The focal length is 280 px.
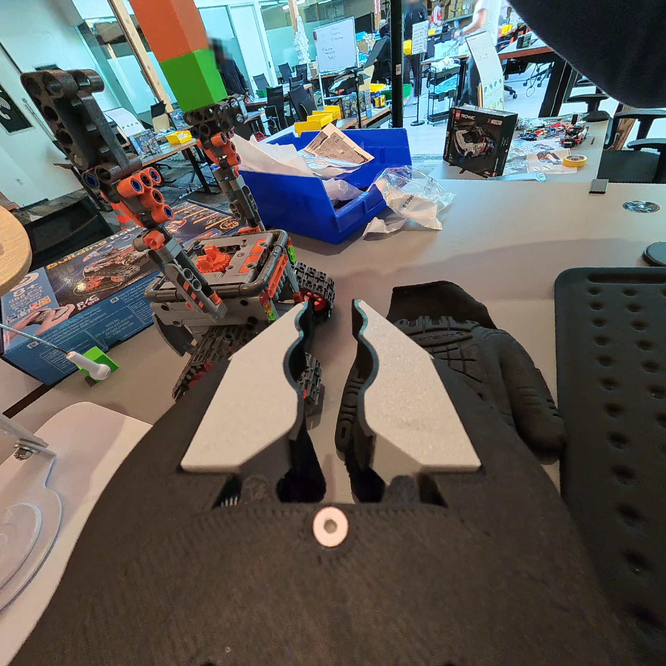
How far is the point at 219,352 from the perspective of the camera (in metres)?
0.21

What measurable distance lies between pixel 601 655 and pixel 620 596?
15.3cm

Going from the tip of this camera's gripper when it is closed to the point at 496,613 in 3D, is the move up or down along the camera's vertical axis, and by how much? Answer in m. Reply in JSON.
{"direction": "down", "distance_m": 0.056}

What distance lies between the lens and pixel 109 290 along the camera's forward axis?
13.41 inches

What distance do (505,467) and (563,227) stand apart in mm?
434

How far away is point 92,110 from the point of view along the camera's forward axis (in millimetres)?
117

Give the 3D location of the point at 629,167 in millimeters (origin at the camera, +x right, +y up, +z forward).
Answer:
(1586, 883, 1493)

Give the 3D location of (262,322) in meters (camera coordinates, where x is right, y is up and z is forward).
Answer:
(-0.055, 0.008, 0.220)

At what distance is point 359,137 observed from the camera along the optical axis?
1.659 feet

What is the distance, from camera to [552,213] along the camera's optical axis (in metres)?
0.39

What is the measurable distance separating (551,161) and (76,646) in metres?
2.03

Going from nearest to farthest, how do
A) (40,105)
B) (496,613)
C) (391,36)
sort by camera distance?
(496,613), (40,105), (391,36)

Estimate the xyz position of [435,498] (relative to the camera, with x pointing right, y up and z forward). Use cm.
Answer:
(2.2, -3.5, 5.9)

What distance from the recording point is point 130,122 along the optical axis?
361.1cm

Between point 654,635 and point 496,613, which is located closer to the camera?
point 496,613

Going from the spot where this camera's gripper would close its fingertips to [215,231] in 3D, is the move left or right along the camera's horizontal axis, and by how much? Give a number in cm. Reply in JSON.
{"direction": "left", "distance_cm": 17.1}

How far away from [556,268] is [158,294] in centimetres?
39.8

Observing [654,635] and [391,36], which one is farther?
[391,36]

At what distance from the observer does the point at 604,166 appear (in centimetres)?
156.0

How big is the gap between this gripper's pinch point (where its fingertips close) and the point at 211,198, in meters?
4.91

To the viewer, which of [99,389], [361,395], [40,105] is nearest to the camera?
[361,395]

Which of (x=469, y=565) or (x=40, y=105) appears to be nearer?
(x=469, y=565)

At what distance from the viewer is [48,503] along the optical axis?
0.722ft

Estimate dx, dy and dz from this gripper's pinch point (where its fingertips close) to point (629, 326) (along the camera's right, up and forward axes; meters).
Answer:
(0.235, -0.010, 0.070)

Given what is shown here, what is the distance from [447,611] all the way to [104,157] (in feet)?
0.62

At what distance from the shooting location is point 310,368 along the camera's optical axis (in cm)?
22.9

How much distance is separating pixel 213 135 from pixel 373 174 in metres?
0.40
